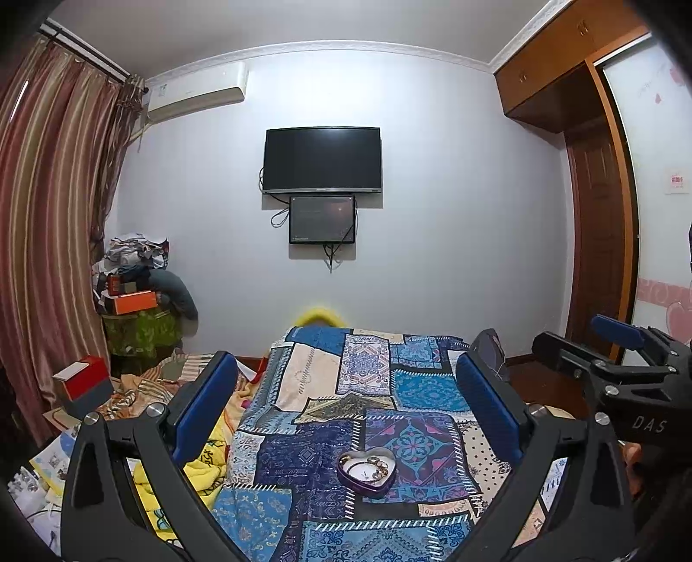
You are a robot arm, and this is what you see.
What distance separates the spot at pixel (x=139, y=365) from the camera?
approx. 1.22 m

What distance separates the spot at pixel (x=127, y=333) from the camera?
approx. 1.18 m

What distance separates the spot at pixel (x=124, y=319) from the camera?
approx. 1.15 m

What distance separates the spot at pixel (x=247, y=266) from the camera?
approx. 1.64 m

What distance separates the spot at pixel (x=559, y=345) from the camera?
approx. 0.11 m

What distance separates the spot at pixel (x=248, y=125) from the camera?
approx. 1.52 m

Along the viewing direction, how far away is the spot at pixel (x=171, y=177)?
approx. 1.53 m

